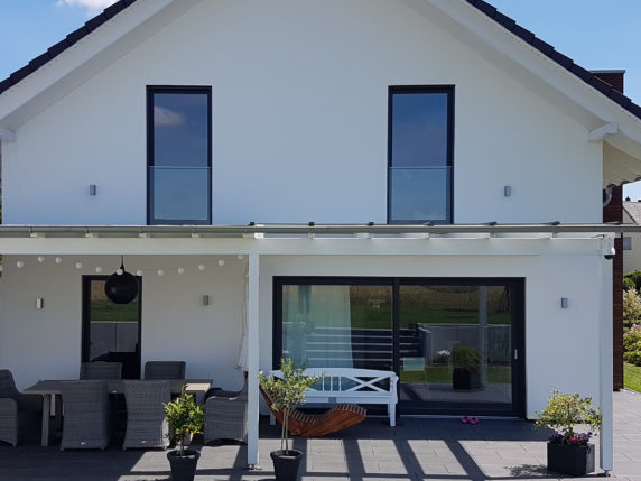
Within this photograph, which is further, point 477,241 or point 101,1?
point 101,1

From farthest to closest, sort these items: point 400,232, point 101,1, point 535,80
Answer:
point 101,1 > point 535,80 > point 400,232

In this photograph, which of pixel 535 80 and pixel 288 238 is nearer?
pixel 288 238

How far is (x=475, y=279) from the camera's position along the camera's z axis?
11.5 metres

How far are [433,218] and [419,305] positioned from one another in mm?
1458

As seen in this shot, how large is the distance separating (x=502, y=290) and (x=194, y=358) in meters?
5.23

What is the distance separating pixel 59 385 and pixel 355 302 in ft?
15.6

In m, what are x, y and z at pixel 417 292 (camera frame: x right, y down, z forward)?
(1.60, 0.85, 11.49)

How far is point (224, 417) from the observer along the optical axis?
9600mm

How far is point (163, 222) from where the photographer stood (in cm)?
1137

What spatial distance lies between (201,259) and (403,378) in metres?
3.88

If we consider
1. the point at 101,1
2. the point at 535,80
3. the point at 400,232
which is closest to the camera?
the point at 400,232

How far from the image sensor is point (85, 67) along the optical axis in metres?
11.1

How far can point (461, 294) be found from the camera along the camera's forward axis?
11569 millimetres

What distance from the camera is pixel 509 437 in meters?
10.3

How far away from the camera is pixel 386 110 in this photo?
37.2ft

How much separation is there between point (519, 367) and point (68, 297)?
756cm

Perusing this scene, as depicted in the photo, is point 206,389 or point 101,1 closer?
point 206,389

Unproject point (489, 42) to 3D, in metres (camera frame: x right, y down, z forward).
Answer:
(2.62, -3.09, 10.85)

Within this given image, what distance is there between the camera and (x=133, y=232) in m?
8.63

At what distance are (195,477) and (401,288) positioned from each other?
476 centimetres

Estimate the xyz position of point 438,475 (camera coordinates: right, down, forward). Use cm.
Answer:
(143, 285, 844)

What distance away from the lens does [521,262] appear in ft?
37.5
